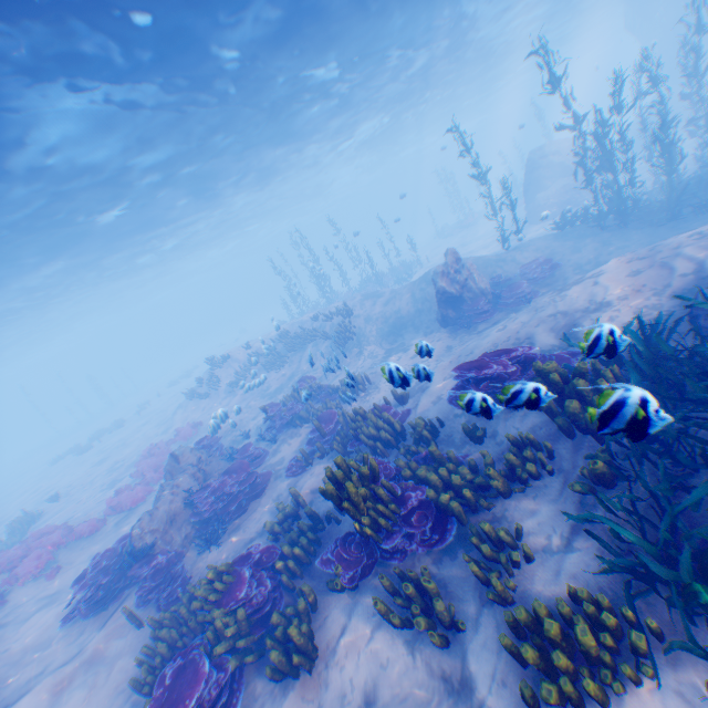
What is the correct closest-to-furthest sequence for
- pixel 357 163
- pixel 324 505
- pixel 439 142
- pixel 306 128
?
pixel 324 505 → pixel 306 128 → pixel 357 163 → pixel 439 142

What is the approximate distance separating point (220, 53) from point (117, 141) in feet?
17.9

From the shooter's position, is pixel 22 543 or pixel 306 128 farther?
pixel 306 128

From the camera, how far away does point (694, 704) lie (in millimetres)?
3285

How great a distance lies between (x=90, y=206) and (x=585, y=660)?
24259 millimetres

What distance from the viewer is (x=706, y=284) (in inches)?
244

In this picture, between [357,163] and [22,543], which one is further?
[357,163]

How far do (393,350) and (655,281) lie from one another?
9.97m

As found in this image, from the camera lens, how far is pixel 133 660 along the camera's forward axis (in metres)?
7.30

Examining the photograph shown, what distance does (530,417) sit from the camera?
655 cm

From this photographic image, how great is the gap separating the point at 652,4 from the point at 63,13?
42740 millimetres

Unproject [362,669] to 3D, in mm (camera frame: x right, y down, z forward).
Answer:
(118, 4485, 5027)

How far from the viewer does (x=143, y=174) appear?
17938 mm

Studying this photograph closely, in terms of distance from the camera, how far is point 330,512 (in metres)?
7.77

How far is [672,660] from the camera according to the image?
11.6 ft

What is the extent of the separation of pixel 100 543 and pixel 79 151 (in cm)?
1454

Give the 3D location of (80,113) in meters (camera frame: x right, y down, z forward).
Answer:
(-8.95, -7.87, 11.58)

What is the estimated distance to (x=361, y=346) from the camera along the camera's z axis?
59.1 feet

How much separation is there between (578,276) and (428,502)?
11706 mm

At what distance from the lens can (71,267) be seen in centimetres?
2619

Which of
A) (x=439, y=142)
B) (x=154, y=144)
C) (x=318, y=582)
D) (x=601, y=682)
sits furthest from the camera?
(x=439, y=142)

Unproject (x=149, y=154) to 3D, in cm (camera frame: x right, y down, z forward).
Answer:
(-944, -924, 1638)

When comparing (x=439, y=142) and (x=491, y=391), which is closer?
(x=491, y=391)
